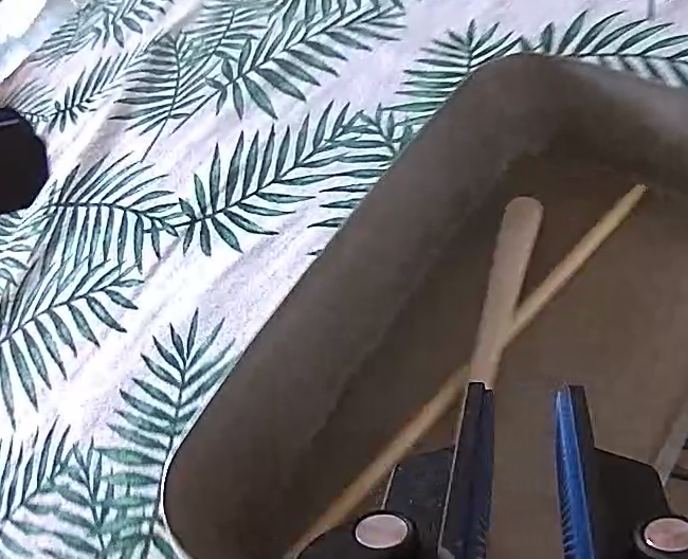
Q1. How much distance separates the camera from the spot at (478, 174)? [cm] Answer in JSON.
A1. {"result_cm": 25.1}

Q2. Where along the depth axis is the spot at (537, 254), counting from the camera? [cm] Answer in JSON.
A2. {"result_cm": 23.7}

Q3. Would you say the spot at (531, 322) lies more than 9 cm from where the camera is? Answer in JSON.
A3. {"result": true}

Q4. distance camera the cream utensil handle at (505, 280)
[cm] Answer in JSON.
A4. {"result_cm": 23.5}

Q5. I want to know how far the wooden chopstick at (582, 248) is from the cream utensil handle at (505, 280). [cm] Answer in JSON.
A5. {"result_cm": 3.2}

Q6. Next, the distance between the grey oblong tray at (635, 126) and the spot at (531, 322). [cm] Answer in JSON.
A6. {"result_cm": 8.3}

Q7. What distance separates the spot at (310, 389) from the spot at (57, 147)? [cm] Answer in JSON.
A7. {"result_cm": 29.3}

